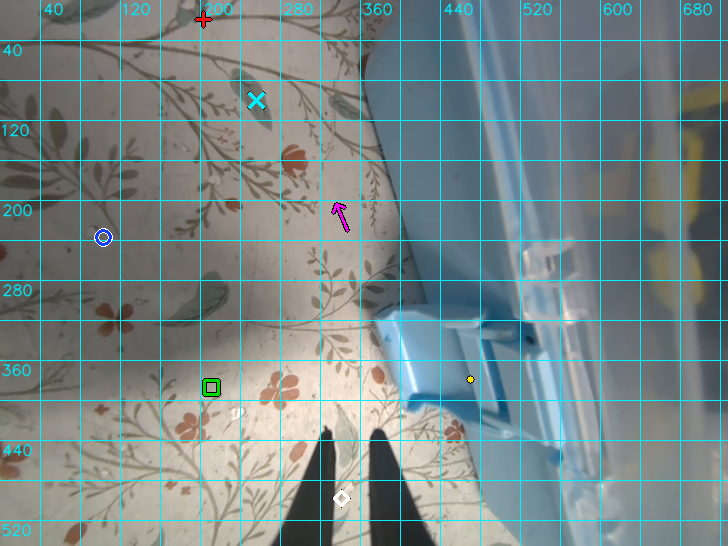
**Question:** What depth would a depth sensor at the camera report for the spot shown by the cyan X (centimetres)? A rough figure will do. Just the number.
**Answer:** 12

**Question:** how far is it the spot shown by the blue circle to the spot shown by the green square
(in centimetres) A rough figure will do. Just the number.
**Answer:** 7

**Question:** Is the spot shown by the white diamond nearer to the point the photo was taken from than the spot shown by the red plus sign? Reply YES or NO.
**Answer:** NO

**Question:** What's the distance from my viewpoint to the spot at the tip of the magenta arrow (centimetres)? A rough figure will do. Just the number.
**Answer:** 14

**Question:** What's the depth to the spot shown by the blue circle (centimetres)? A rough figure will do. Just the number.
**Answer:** 11

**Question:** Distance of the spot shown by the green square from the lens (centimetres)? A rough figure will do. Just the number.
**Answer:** 12

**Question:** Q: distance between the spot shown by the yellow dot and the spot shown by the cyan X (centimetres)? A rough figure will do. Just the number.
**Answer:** 13

